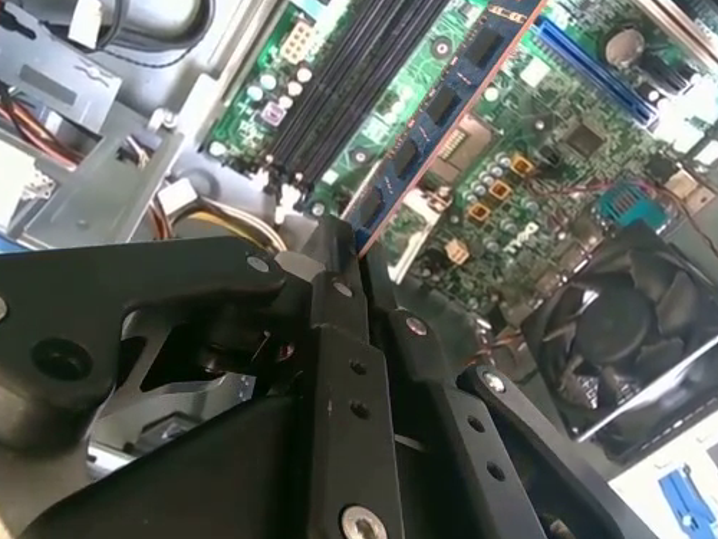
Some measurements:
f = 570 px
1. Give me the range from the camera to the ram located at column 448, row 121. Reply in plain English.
145 mm, roughly.
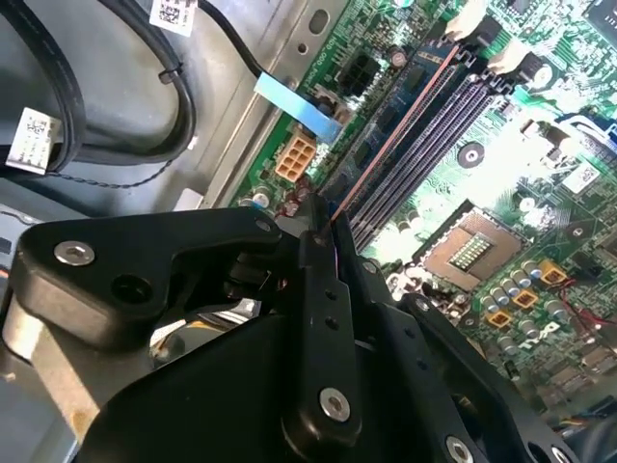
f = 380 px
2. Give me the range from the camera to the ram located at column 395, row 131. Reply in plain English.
150 mm, roughly.
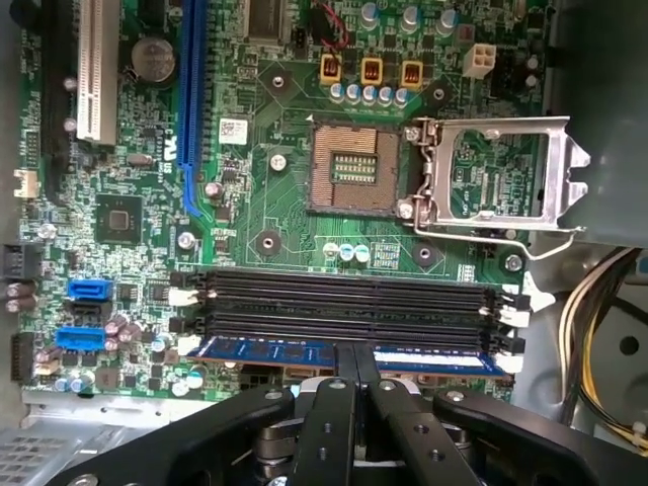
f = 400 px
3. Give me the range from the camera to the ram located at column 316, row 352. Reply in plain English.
178 mm, roughly.
